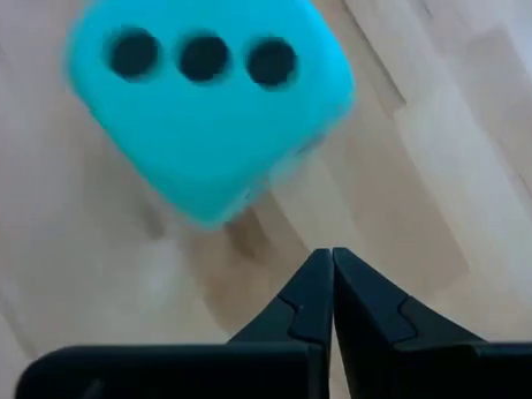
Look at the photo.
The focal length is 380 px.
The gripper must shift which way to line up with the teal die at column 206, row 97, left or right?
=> left
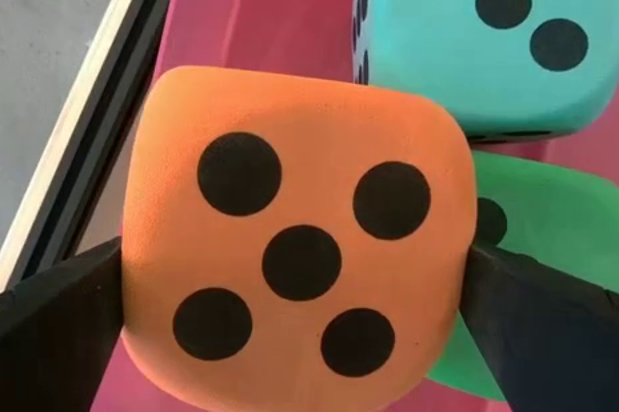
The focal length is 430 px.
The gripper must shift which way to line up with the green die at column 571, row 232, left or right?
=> right
